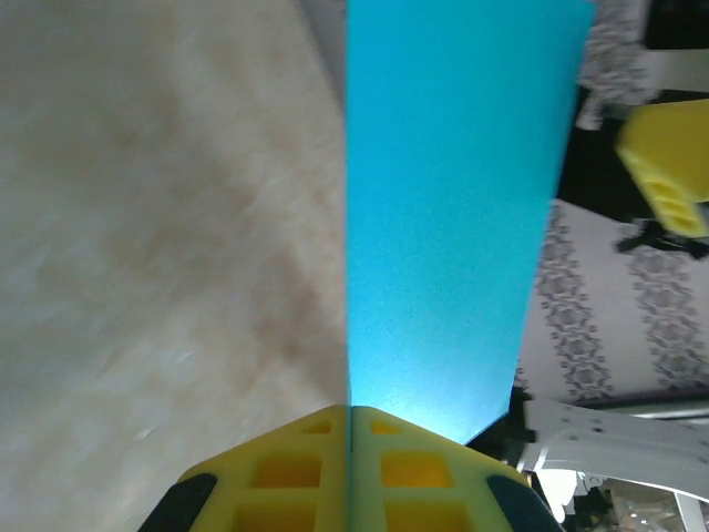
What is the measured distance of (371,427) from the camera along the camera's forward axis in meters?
0.082

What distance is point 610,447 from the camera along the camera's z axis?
1.321 feet

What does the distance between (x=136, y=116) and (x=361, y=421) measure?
0.987ft

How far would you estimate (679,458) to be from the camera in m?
0.391

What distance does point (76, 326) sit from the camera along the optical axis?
23.4 cm

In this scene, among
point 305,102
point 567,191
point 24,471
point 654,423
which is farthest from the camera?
point 305,102

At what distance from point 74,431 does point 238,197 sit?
8.69 inches

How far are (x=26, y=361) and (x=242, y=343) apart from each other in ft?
0.493

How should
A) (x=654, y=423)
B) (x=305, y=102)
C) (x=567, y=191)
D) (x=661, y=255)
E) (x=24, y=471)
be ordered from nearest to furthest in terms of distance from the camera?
(x=24, y=471) → (x=567, y=191) → (x=654, y=423) → (x=305, y=102) → (x=661, y=255)

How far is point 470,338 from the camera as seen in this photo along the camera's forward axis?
0.183 m

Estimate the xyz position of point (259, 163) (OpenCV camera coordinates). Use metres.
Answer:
(-0.085, -0.103, 0.422)

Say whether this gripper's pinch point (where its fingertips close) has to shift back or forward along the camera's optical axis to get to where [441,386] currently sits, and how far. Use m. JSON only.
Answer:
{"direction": "forward", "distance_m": 0.084}

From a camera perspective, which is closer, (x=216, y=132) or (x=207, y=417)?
(x=207, y=417)

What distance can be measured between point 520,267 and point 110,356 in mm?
224

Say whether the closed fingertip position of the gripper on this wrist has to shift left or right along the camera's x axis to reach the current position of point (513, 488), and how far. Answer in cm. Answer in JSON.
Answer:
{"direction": "right", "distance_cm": 2.3}

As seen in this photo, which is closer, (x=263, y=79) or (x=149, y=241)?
(x=149, y=241)

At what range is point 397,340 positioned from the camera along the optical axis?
14.7 cm

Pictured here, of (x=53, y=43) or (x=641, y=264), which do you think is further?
(x=641, y=264)

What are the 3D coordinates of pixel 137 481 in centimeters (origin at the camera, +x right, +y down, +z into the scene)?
(-11.7, 11.8, 24.1)

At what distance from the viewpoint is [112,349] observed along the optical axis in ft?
0.811

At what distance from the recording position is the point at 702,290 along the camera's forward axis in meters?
0.625

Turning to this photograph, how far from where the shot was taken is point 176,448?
0.267m

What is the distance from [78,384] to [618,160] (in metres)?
0.312

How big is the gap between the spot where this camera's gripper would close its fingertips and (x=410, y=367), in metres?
0.067

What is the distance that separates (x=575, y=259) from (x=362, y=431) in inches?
27.18

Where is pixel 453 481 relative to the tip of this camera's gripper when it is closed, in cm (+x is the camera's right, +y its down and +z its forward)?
(1.5, -0.3, -3.0)

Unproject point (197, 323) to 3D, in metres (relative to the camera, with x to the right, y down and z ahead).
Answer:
(-0.105, 0.038, 0.306)
